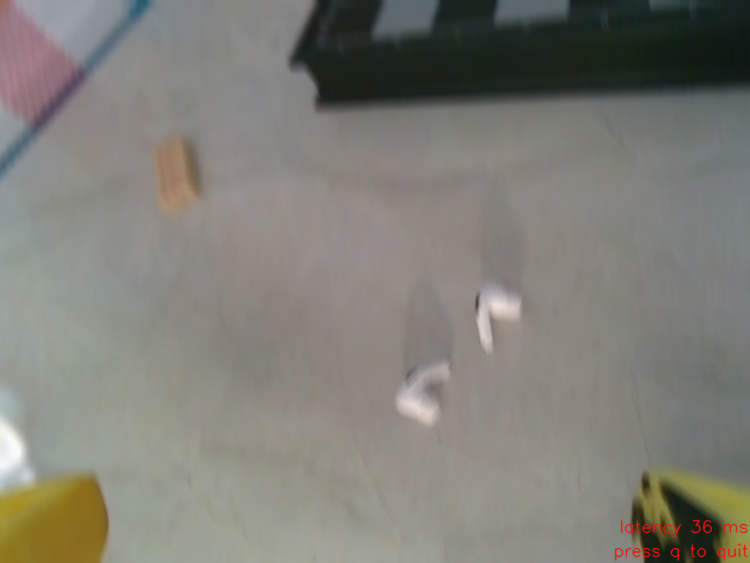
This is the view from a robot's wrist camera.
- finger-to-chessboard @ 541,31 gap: 0.284 metres
